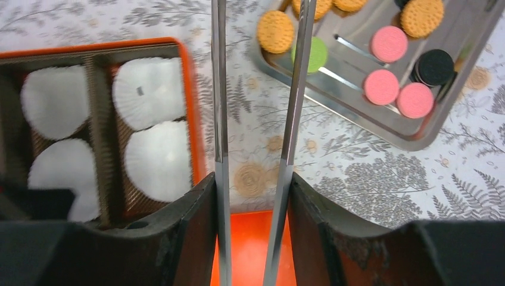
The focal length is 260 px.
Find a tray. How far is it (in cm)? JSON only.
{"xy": [346, 30], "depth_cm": 32.9}
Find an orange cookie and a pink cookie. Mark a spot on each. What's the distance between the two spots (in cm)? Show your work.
Orange cookie: pixel (421, 17), depth ~ 31.2 cm
Pink cookie: pixel (390, 42), depth ~ 32.1 cm
Offset in the image plane ~ 4.4 cm
Depth offset = 32.1 - 31.2 = 0.9 cm
Total distance = sqrt(offset in the image plane**2 + depth offset**2) = sqrt(4.4**2 + 0.9**2) = 4.5 cm
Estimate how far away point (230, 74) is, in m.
0.326
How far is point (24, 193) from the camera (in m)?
0.213
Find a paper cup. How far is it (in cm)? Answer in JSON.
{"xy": [147, 89], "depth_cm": 32.4}
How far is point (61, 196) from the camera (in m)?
0.258
